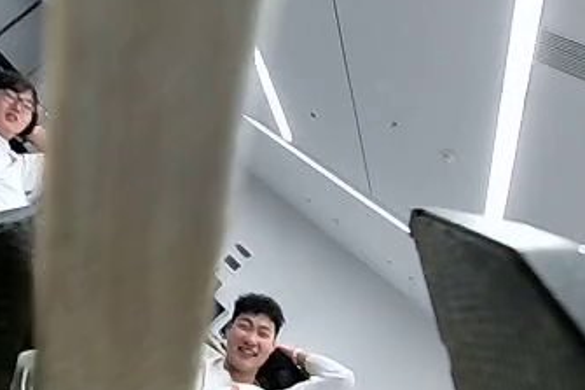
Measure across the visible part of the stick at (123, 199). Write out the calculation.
True span ~ 2.3 cm
Endpoints: (48, 189), (223, 214)
Span in the image = sqrt((223 - 48)**2 + (214 - 189)**2) = 177 px
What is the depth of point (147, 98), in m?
0.064
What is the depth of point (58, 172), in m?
0.066
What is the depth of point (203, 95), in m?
0.065
